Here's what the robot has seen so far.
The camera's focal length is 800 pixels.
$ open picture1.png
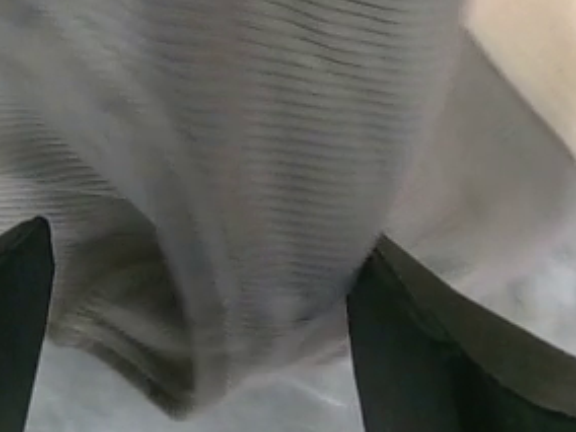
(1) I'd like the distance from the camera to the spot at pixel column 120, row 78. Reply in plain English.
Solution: Depth: 133 millimeters.
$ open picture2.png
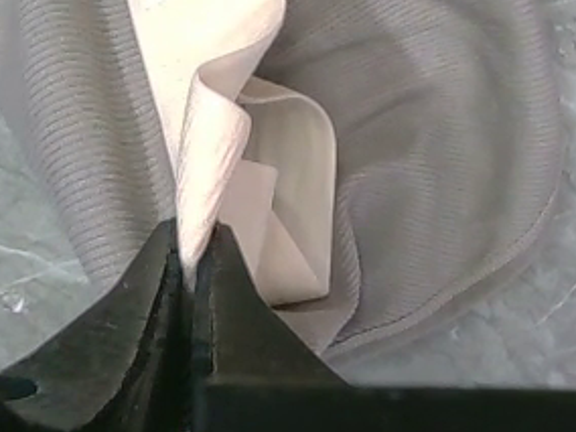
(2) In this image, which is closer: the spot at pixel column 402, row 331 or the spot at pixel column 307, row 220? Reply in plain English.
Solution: Closer: the spot at pixel column 307, row 220
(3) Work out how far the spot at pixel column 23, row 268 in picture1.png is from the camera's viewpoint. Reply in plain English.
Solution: 127 millimeters from the camera.
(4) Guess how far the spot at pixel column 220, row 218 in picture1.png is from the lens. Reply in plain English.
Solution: About 142 millimeters.
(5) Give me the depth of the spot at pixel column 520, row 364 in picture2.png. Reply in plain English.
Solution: Roughly 254 millimeters from the viewpoint.
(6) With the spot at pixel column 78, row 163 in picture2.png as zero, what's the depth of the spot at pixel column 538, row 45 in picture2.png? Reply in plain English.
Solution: My estimate is 44 millimeters.
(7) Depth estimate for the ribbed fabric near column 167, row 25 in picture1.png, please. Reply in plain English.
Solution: Estimated at 129 millimeters.
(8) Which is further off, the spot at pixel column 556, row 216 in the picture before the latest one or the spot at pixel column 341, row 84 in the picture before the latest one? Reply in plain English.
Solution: I think the spot at pixel column 556, row 216 in the picture before the latest one.
